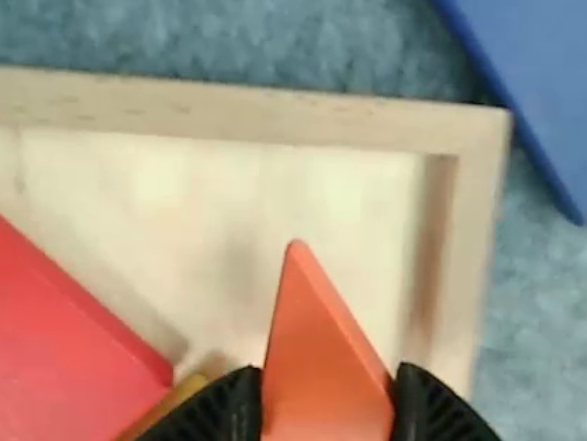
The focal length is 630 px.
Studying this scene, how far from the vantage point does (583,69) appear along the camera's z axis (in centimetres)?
12.1

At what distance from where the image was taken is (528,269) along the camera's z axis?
0.458 feet

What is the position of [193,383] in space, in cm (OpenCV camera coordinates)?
(-2.0, 3.3, 12.9)

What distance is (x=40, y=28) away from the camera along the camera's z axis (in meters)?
0.115

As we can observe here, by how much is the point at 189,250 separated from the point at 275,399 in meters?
0.034

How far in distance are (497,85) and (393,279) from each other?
4.4 cm

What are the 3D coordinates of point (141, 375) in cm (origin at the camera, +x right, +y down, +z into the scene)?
(-2.9, 3.0, 12.2)

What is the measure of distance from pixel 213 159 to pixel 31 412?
0.193 feet

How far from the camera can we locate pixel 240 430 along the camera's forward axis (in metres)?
0.105

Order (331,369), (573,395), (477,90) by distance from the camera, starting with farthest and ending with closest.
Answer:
(573,395) → (477,90) → (331,369)

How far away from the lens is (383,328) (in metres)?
0.135

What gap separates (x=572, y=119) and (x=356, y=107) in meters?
0.043

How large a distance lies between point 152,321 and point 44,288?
0.86 inches

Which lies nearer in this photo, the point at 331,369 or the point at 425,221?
the point at 331,369

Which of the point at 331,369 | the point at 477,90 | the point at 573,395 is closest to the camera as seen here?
the point at 331,369

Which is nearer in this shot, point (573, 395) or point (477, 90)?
point (477, 90)

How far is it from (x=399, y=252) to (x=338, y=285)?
14 mm

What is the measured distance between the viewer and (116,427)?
124mm

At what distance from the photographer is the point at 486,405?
0.147m

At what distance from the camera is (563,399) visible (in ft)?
0.491

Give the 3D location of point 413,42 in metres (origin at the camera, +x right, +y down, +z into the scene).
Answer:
(0.023, -0.034, 0.124)

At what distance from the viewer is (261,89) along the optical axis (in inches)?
4.49

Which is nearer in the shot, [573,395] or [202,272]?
[202,272]
